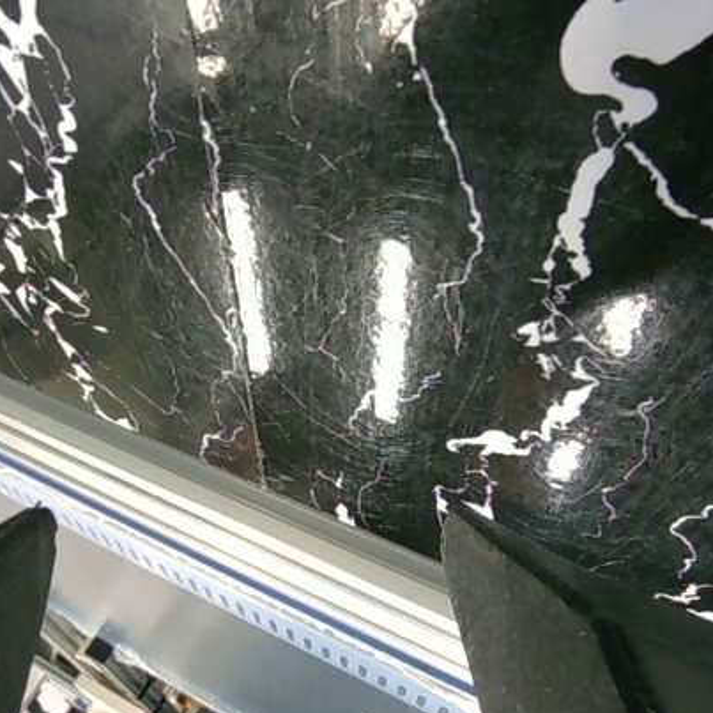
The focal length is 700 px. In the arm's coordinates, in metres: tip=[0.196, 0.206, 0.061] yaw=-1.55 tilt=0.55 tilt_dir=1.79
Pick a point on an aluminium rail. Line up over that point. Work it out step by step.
Aluminium rail: at (213, 549)
Going straight down, the gripper lands at: (361, 349)
Error right in the picture: about -0.060 m
Error up in the picture: about -0.192 m
Picture right, in the arm's axes = (cos(yaw), sin(yaw)) = (cos(-1.55), sin(-1.55)) = (0.021, -1.000)
Picture up, in the arm's axes = (-sin(yaw), cos(yaw)) = (1.000, 0.021)
Move = error right * picture right + error up * picture up = -0.060 * (0.021, -1.000) + (-0.192) * (1.000, 0.021) = (-0.193, 0.056) m
New position = tip + move = (0.196, 0.206) + (-0.193, 0.056) = (0.003, 0.262) m
Distance to move = sqrt((-0.193)^2 + 0.056^2) = 0.201 m
Already lined up (within 0.02 m)? 0.201 >= 0.02, so no
